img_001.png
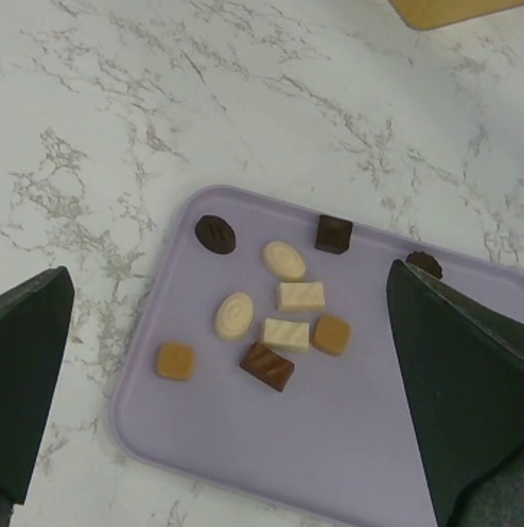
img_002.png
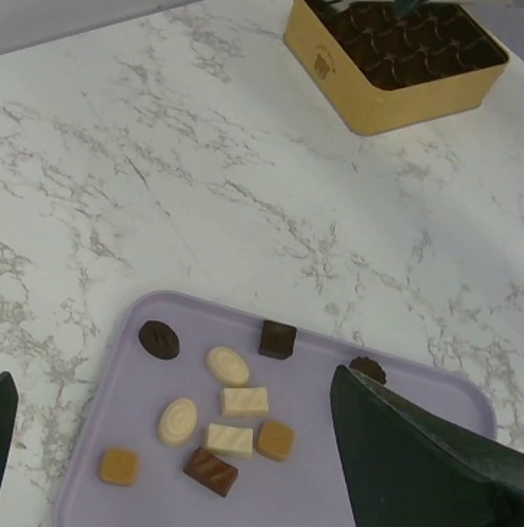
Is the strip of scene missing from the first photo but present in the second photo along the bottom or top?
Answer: Top.
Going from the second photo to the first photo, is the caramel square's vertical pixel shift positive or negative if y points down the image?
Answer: Negative.
